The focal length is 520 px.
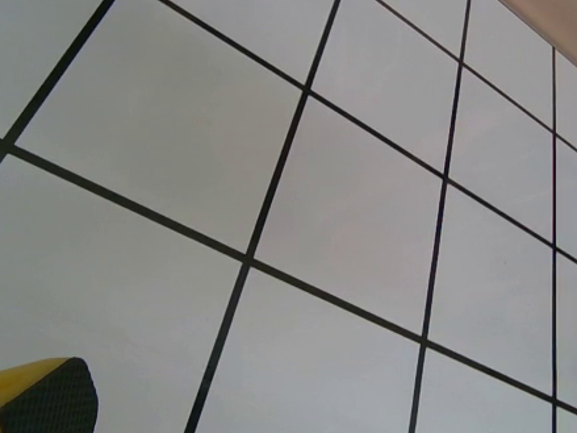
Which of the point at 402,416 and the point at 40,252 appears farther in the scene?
the point at 402,416

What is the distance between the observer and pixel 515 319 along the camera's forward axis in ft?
0.960

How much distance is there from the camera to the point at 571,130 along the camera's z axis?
1.295 feet

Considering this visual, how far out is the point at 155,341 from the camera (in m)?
0.196

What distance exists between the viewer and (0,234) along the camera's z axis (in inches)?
7.25

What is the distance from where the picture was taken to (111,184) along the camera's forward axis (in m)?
0.207

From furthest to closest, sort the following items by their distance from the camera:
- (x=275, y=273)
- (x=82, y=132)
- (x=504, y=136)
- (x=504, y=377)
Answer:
(x=504, y=136)
(x=504, y=377)
(x=275, y=273)
(x=82, y=132)

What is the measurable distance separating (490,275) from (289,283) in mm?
133

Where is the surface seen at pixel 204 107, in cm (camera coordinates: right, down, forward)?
(-3.8, -5.0, 23.9)

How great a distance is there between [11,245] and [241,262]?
84mm

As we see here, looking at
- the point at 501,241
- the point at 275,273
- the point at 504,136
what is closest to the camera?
the point at 275,273

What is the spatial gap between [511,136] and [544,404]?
17.7 cm

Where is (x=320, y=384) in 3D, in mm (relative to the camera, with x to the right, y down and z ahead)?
(14, 71, 222)

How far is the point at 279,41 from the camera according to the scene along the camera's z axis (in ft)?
0.897

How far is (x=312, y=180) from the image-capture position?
0.254 meters

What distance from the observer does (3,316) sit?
17.7 centimetres

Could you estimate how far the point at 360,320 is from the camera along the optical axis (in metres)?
0.242

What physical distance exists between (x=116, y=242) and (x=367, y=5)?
0.714 ft

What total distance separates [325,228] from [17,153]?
0.427 ft

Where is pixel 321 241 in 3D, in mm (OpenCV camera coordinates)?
(16, 12, 245)

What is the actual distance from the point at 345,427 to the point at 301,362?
3.3 centimetres

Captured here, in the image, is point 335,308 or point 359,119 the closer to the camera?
point 335,308

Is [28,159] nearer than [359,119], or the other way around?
[28,159]
